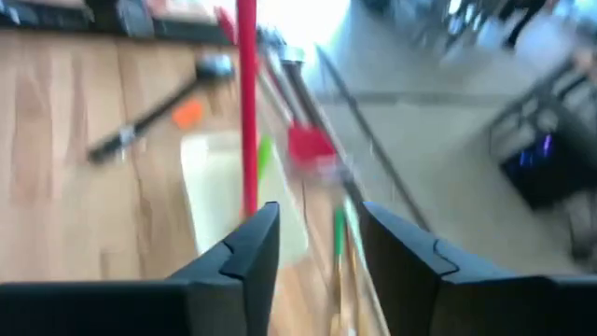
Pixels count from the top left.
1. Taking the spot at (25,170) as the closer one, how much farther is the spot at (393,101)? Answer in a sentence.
The spot at (393,101) sits 81.3 in further back.
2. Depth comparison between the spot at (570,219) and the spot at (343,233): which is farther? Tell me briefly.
the spot at (570,219)
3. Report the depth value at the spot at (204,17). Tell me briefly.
About 28.2 in from the camera.
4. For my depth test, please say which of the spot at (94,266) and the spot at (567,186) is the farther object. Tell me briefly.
The spot at (567,186), by depth.
